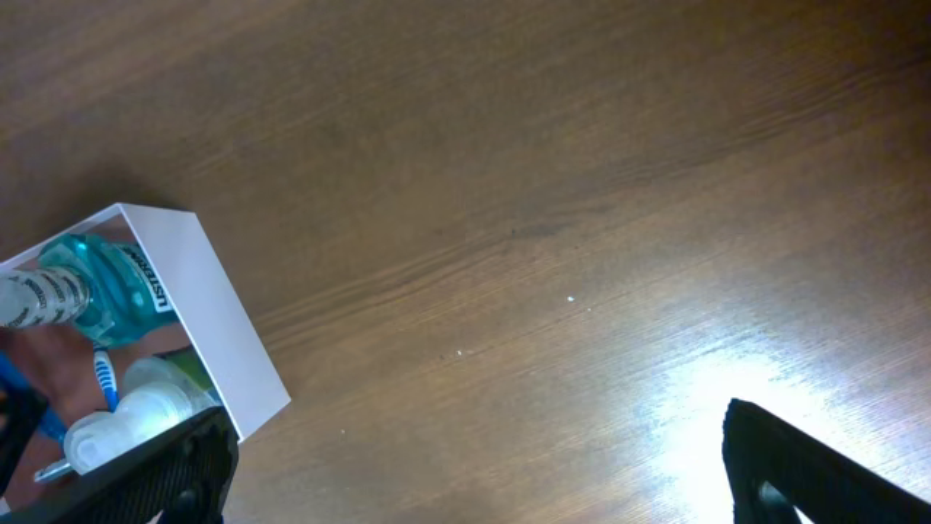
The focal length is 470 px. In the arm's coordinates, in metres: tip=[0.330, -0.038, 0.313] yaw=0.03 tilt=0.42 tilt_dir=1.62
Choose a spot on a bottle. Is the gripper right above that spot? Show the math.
Bottle: pixel (92, 288)
Spot straight below the gripper: (466, 297)
Gap right in the image ≈ -0.227 m
Gap up in the image ≈ 0.016 m
Image right, in the arm's axes = (cos(yaw), sin(yaw)) = (cos(0.03), sin(0.03)) = (1.000, 0.030)
Image up, in the arm's axes = (-sin(yaw), cos(yaw)) = (-0.030, 1.000)
Move = gap right × image right + gap up × image up = -0.227 × (1.000, 0.030) + 0.016 × (-0.030, 1.000) = (-0.227, 0.009) m
Target = tip + move = (0.330, -0.038) + (-0.227, 0.009) = (0.103, -0.029) m
Length of the move = √((-0.227)² + 0.009²) = 0.227 m
Lined up (within 0.02 m)? 0.227 ≥ 0.02, so no
